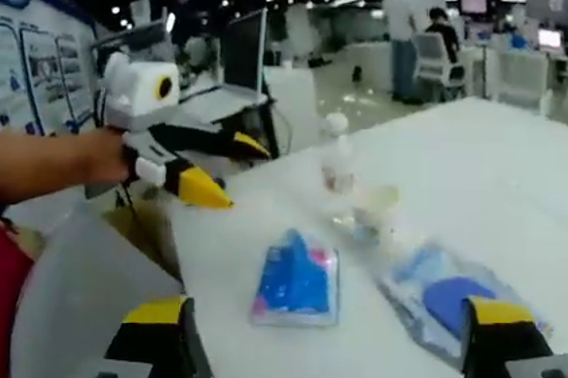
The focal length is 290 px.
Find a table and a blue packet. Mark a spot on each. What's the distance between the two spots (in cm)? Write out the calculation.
Table: at (563, 183), depth ≈ 46.9 cm
Blue packet: at (294, 277), depth ≈ 33.4 cm
Offset in the image plane ≈ 57.3 cm
Depth offset = 46.9 - 33.4 = 13.5 cm
Distance = √(offset in the image plane² + depth offset²) = √(57.3² + 13.5²) = 58.9 cm
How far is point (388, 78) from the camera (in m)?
4.237
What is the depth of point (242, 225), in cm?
49.3
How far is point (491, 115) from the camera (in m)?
0.882
